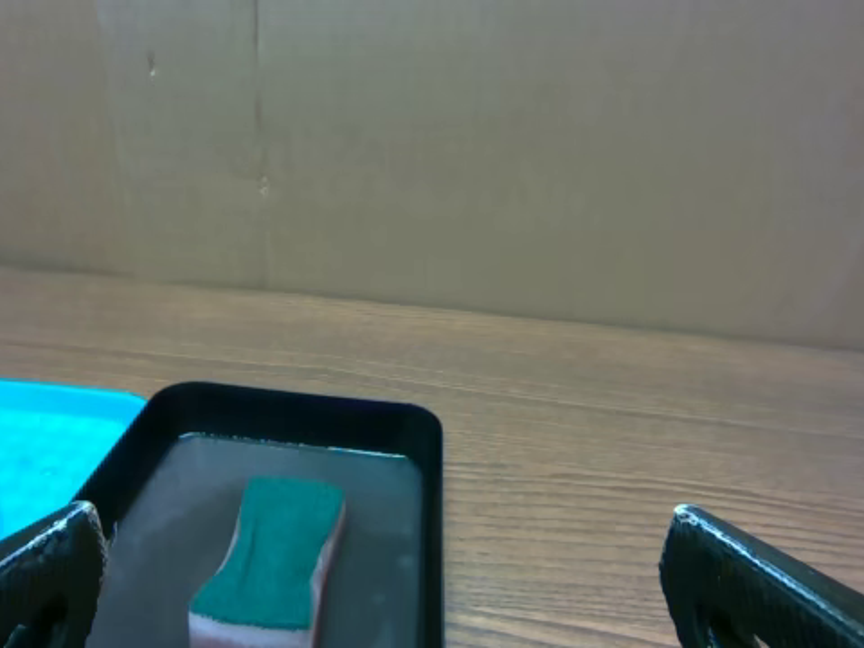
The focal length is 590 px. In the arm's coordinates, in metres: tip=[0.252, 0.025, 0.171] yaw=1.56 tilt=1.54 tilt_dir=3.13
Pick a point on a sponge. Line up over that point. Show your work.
Sponge: at (254, 605)
Spot straight below the gripper: below the image
Error right in the image ≈ -0.045 m
Error up in the image ≈ 0.103 m
Image right, in the arm's axes = (cos(yaw), sin(yaw)) = (cos(1.56), sin(1.56)) = (0.011, 1.000)
Image up, in the arm's axes = (-sin(yaw), cos(yaw)) = (-1.000, 0.011)
Move = error right × image right + error up × image up = -0.045 × (0.011, 1.000) + 0.103 × (-1.000, 0.011) = (-0.103, -0.044) m
Goal = tip + move = (0.252, 0.025) + (-0.103, -0.044) = (0.149, -0.019) m
Length of the move = √((-0.103)² + (-0.044)²) = 0.112 m
Lined up already (within 0.02 m)? 0.112 ≥ 0.02, so no
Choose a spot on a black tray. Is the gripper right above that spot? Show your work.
Black tray: at (238, 413)
Spot straight below the gripper: below the image
Error right in the image ≈ -0.087 m
Error up in the image ≈ 0.255 m
Image right, in the arm's axes = (cos(yaw), sin(yaw)) = (cos(1.56), sin(1.56)) = (0.011, 1.000)
Image up, in the arm's axes = (-sin(yaw), cos(yaw)) = (-1.000, 0.011)
Move = error right × image right + error up × image up = -0.087 × (0.011, 1.000) + 0.255 × (-1.000, 0.011) = (-0.256, -0.084) m
Goal = tip + move = (0.252, 0.025) + (-0.256, -0.084) = (-0.004, -0.059) m
Length of the move = √((-0.256)² + (-0.084)²) = 0.269 m
Lined up (within 0.02 m)? 0.269 ≥ 0.02, so no
